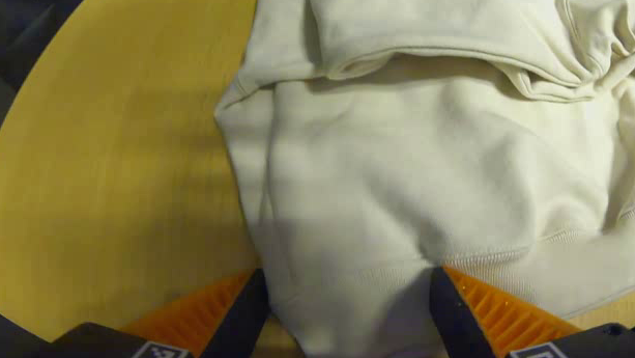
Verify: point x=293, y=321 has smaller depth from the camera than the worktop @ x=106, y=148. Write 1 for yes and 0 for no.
1
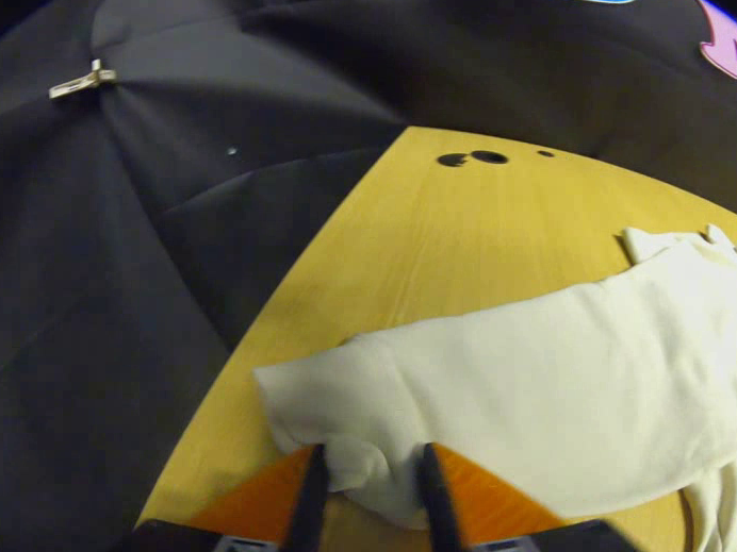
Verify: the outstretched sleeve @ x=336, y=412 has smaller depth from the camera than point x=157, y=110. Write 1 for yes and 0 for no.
1
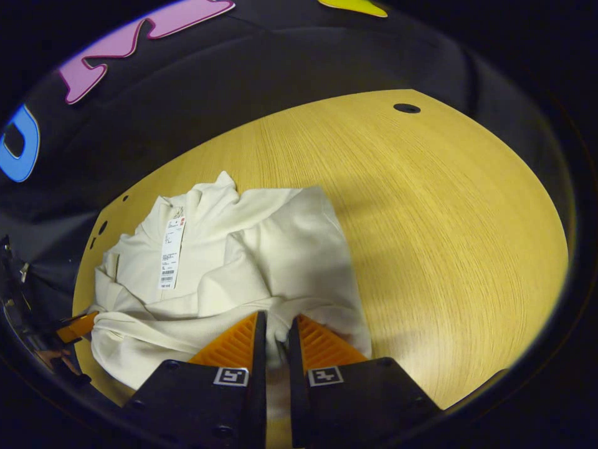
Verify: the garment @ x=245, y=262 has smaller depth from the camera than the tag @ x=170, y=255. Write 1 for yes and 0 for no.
1
